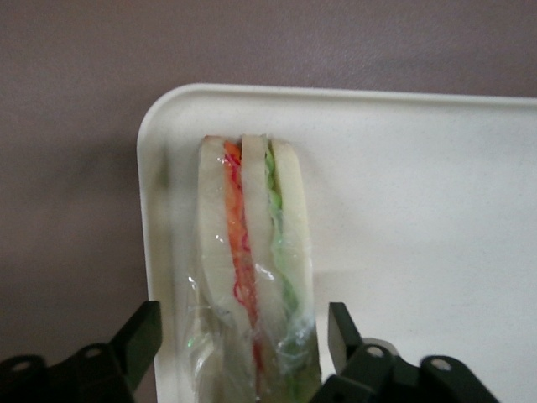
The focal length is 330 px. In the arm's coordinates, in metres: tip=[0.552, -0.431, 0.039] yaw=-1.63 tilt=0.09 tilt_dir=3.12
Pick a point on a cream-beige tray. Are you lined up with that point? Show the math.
Cream-beige tray: at (419, 210)
Spot straight below the gripper: (246, 310)
Offset right in the picture ≈ 0.100 m
Offset up in the picture ≈ 0.041 m
Picture right, in the arm's axes = (cos(yaw), sin(yaw)) = (cos(-1.63), sin(-1.63)) = (-0.059, -0.998)
Picture up, in the arm's axes = (-sin(yaw), cos(yaw)) = (0.998, -0.059)
Move = offset right × picture right + offset up × picture up = 0.100 × (-0.059, -0.998) + 0.041 × (0.998, -0.059) = (0.035, -0.102) m
Target = tip + move = (0.552, -0.431) + (0.035, -0.102) = (0.587, -0.533) m
Distance to move = √(0.035² + (-0.102)²) = 0.108 m
Lined up (within 0.02 m)? 0.108 ≥ 0.02, so no
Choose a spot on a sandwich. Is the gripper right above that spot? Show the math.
Sandwich: at (252, 277)
Spot straight below the gripper: (246, 310)
Offset right in the picture ≈ 0.005 m
Offset up in the picture ≈ 0.031 m
Picture right, in the arm's axes = (cos(yaw), sin(yaw)) = (cos(-1.63), sin(-1.63)) = (-0.059, -0.998)
Picture up, in the arm's axes = (-sin(yaw), cos(yaw)) = (0.998, -0.059)
Move = offset right × picture right + offset up × picture up = 0.005 × (-0.059, -0.998) + 0.031 × (0.998, -0.059) = (0.031, -0.007) m
Target = tip + move = (0.552, -0.431) + (0.031, -0.007) = (0.583, -0.438) m
Distance to move = √(0.031² + (-0.007)²) = 0.032 m
Lined up (within 0.02 m)? 0.032 ≥ 0.02, so no
